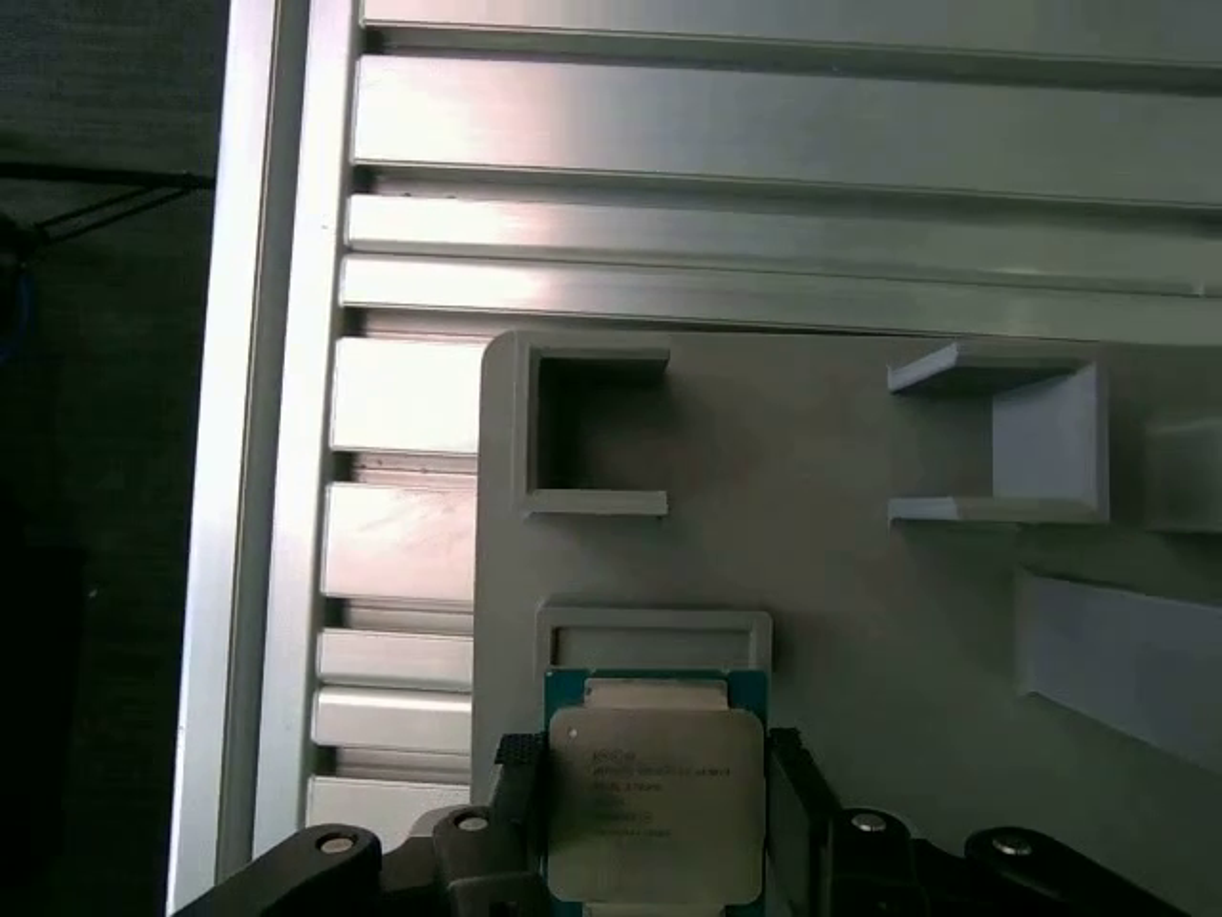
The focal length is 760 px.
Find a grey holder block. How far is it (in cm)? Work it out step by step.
Position in the image: (1045, 392)
Edges: (998, 342), (998, 522)
Size in the image = 522 - 342 = 180 px
Real size ≈ 3.8 cm
Depth = focal length * real size / size in the image = 760 * 3.8 / 180 = 16.0 cm
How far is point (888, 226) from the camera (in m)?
0.209
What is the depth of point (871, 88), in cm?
20.9
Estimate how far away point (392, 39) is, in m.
0.214
